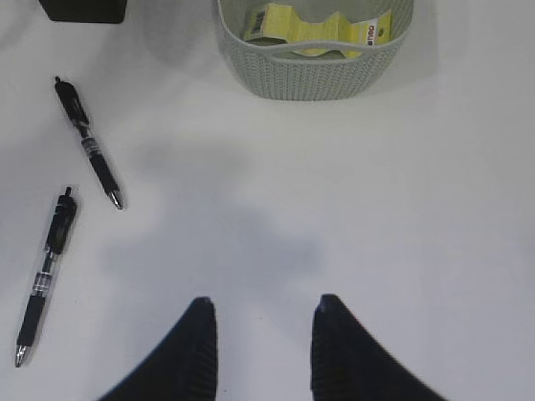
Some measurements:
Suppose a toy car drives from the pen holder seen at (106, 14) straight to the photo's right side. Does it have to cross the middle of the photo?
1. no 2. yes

2

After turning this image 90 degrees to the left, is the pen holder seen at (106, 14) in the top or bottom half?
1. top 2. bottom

2

